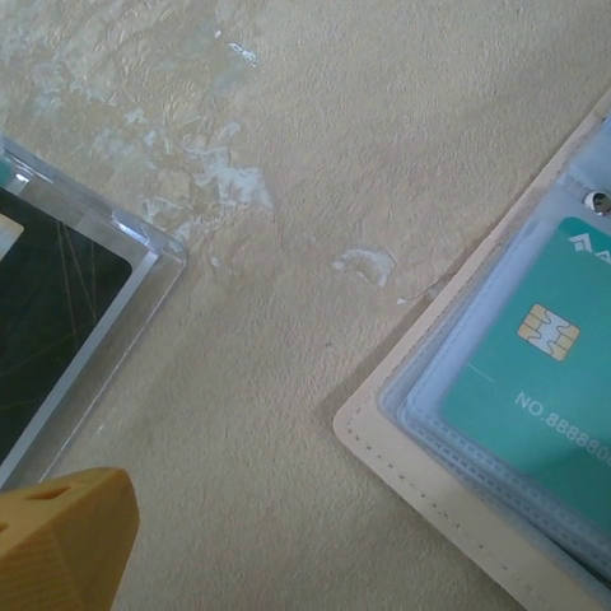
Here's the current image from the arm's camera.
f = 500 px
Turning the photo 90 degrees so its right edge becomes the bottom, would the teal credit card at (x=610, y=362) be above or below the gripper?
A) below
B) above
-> A
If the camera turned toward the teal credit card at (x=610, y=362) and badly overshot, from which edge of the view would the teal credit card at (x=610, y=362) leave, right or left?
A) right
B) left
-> B
